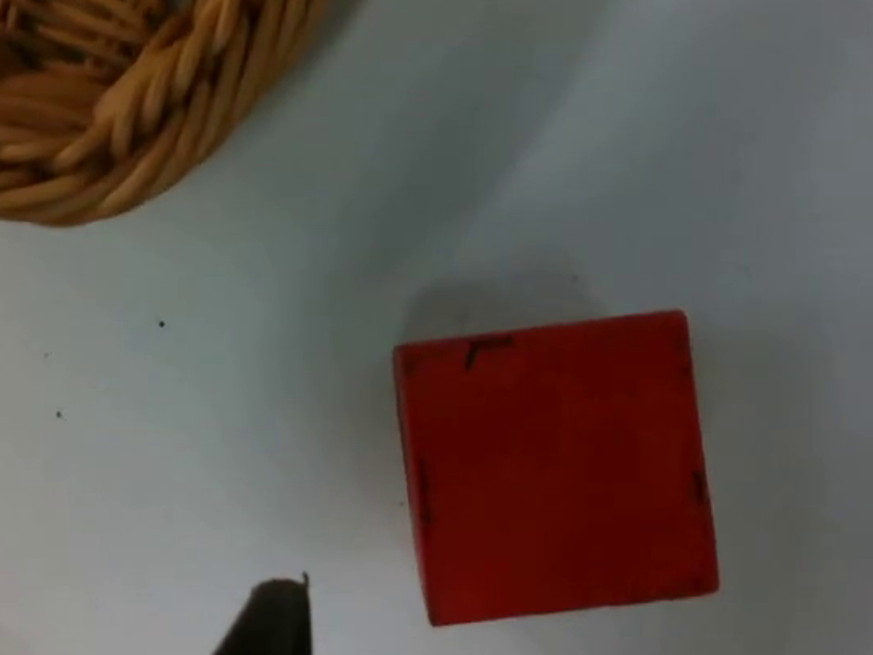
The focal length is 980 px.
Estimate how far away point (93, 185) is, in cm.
15.5
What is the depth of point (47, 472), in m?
0.22
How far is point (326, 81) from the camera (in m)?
0.22
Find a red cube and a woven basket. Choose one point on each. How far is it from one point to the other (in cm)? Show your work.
Red cube: at (557, 464), depth ~ 16.6 cm
Woven basket: at (80, 107), depth ~ 17.8 cm
Difference in the image plane ~ 10.4 cm
Depth difference = 17.8 - 16.6 = 1.2 cm
Total distance = sqrt(difference in the image plane**2 + depth difference**2) = sqrt(10.4**2 + 1.2**2) = 10.5 cm
